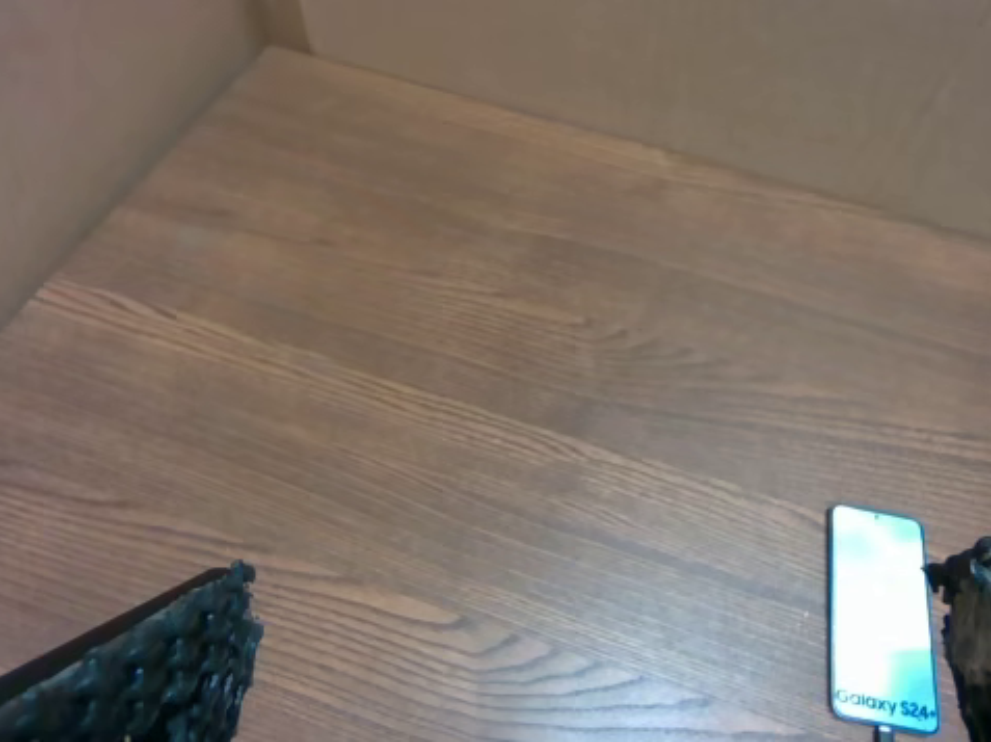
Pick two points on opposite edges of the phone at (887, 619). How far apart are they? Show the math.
Real size ≈ 7.8 cm
Endpoints: (829, 619), (929, 619)
Apparent size = 929 - 829 = 100 px
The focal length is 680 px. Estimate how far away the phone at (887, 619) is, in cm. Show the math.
Depth = focal length · real size / apparent size = 680 · 7.8 / 100 = 53.0 cm
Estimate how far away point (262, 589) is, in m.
0.482
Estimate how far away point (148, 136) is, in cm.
67.6
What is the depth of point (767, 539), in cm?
53.4
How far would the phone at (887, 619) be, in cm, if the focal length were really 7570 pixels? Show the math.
Depth = focal length · real size / apparent size = 7570 · 7.8 / 100 = 590.5 cm
